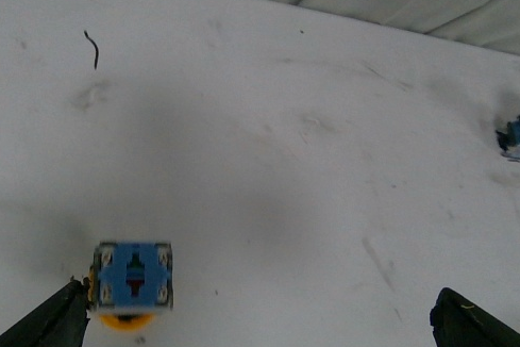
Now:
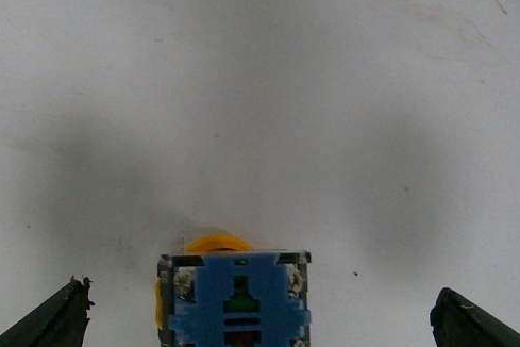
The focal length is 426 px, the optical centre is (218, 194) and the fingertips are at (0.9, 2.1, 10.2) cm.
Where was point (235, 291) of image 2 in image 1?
[132, 260]
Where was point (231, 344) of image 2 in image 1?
[129, 285]
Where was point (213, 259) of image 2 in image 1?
[122, 244]
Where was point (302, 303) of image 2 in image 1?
[166, 268]
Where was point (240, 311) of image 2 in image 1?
[135, 269]
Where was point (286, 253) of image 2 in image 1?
[159, 243]
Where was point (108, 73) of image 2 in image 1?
[62, 162]
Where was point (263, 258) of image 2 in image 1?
[147, 244]
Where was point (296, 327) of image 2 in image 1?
[162, 278]
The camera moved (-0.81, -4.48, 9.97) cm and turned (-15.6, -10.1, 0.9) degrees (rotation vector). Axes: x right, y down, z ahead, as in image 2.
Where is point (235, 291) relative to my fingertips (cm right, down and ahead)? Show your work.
Match in image 1: (132, 260)
Lens distortion: small
Without the rotation = (132, 260) rotated by (15.6, 10.1, -0.9) degrees = (209, 144)
Disparity in y = 144 − 291 = -147 px
Pixels from centre = 144 − 194 = -50 px
Depth = (focal length × move down − pixels from centre × move ahead) ÷ disparity = (426 × (-4.48) − (-50) × 9.97) ÷ (-147) = (-1908.48 − (-498.5)) ÷ (-147) = -1409.98 ÷ (-147) = 9.6 cm
Right of the camera = (x − centre x) × depth ÷ focal length = (235 − 218) × 9.6 ÷ 426 = 0.4 cm
Down from the camera = (y − centre y) × depth ÷ focal length = (291 − 194) × 9.6 ÷ 426 = 2.2 cm
Offset = (right, down, depth) − fingertips = (0.4, 2.2, 9.6) − (0.9, 2.1, 10.2) = (-0.5, 0.1, -0.6) cm
Between the fingers? yes
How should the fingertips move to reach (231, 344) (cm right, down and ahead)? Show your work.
Match in image 1: (129, 285)
Lens distortion: small
Without the rotation = (129, 285) rotated by (15.6, 10.1, -0.9) degrees = (207, 167)
Disparity in y = 167 − 344 = -177 px
Pixels from centre = 167 − 194 = -27 px
Depth = (focal length × move down − pixels from centre × move ahead) ÷ disparity = (426 × (-4.48) − (-27) × 9.97) ÷ (-177) = (-1908.48 − (-269.19)) ÷ (-177) = -1639.29 ÷ (-177) = 9.3 cm
Right of the camera = (x − centre x) × depth ÷ focal length = (231 − 218) × 9.3 ÷ 426 = 0.3 cm
Down from the camera = (y − centre y) × depth ÷ focal length = (344 − 194) × 9.3 ÷ 426 = 3.3 cm
Offset = (right, down, depth) − fingertips = (0.3, 3.3, 9.3) − (0.9, 2.1, 10.2) = (-0.6, 1.2, -0.9) cm
Between the fingers? yes
